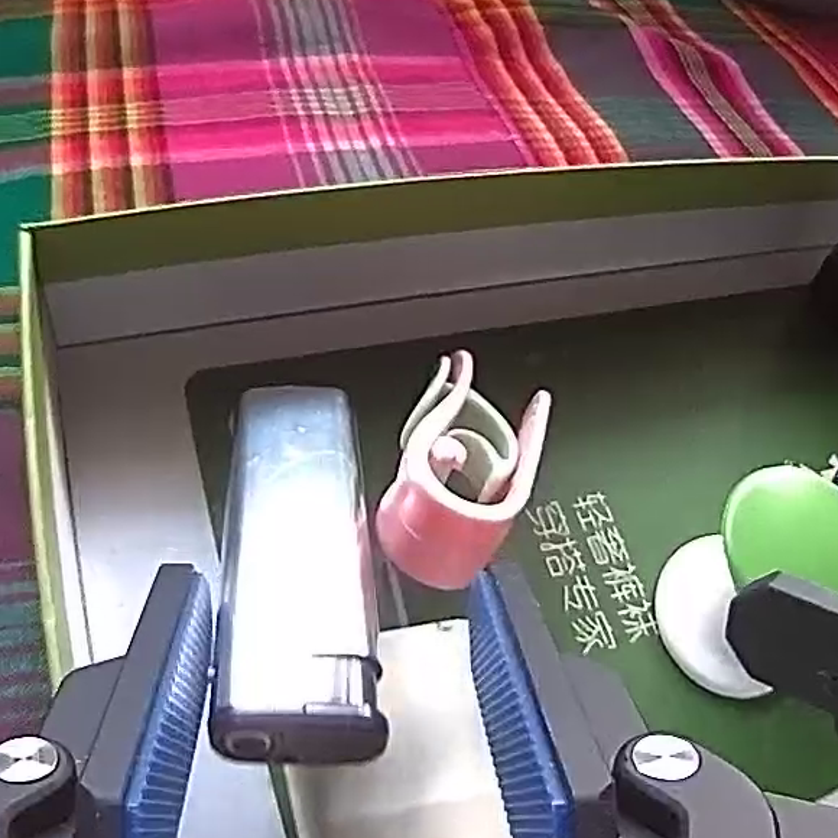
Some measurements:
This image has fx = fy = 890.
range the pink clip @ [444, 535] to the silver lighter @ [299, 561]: 2.7 centimetres.
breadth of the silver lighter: 2.0 centimetres.
